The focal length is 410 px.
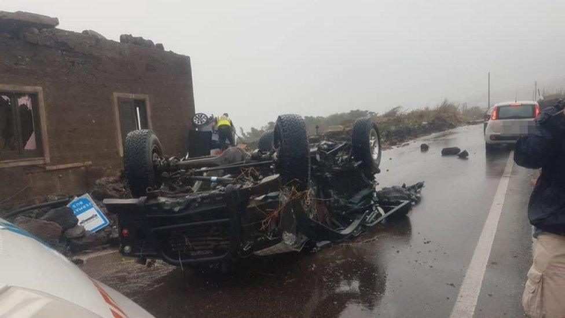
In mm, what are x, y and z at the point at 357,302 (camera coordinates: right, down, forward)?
(627, 1195, 3430)

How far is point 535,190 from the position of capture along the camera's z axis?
231 cm

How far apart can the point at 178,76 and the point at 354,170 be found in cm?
705

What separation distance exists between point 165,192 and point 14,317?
123 inches

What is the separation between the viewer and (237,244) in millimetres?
3457

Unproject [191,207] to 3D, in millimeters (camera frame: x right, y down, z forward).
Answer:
(-775, 411, 3510)

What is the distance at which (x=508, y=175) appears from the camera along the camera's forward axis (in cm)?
834

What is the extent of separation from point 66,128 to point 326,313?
6.76 m

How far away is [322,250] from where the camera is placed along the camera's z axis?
15.7 feet

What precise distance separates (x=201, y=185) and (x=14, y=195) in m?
4.37

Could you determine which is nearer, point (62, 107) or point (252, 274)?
point (252, 274)

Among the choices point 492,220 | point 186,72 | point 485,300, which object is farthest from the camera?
point 186,72

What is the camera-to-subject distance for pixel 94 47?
28.1 feet

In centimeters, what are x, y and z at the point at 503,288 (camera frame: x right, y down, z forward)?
(185, 109, 344)

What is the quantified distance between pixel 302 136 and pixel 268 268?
1.44 meters

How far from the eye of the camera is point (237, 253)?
347 cm

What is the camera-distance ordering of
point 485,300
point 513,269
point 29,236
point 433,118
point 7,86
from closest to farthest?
point 29,236
point 485,300
point 513,269
point 7,86
point 433,118

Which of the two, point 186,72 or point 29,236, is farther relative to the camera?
point 186,72

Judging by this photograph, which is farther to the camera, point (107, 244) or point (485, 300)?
point (107, 244)

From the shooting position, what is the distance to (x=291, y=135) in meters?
3.99

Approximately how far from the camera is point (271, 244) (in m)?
3.62

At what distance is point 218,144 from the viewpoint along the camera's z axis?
10758mm

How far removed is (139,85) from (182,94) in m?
1.58
